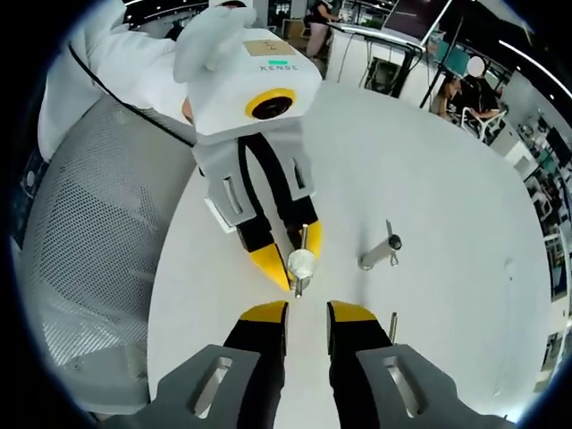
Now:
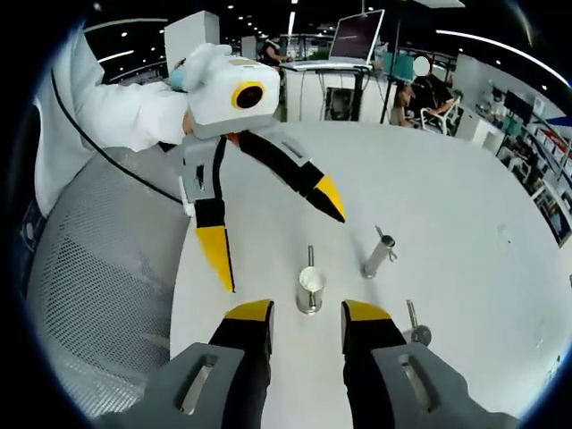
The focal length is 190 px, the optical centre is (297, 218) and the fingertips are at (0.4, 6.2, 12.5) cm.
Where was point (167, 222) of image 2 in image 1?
[173, 163]
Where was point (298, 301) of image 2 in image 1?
[288, 278]
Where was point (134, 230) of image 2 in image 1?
[137, 168]
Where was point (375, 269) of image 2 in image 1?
[374, 262]
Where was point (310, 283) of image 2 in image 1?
[300, 267]
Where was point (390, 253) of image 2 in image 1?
[392, 256]
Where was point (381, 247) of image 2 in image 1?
[385, 246]
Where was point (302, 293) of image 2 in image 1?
[289, 274]
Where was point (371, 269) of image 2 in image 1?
[369, 261]
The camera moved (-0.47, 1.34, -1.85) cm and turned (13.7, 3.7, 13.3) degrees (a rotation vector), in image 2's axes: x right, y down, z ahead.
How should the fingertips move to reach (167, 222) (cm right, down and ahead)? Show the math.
In image 1: (173, 163)
Lens distortion: too large to triangulate
Estimated depth ~ 23.0 cm
Right of the camera ~ -18.9 cm
Down from the camera ~ 0.6 cm
Offset = (right, down, depth) - fingertips = (-18.9, 0.6, 23.0) - (0.4, 6.2, 12.5) = (-19.3, -5.6, 10.5) cm
If I closed now, would that point be between the fingertips? no
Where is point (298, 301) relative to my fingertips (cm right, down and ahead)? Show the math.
In image 1: (288, 278)
Lens distortion: too large to triangulate
Estimated depth ~ 15.8 cm
Right of the camera ~ 0.1 cm
Down from the camera ~ 7.4 cm
Offset = (right, down, depth) - fingertips = (0.1, 7.4, 15.8) - (0.4, 6.2, 12.5) = (-0.3, 1.2, 3.3) cm
If I closed now, would that point be between the fingertips? no
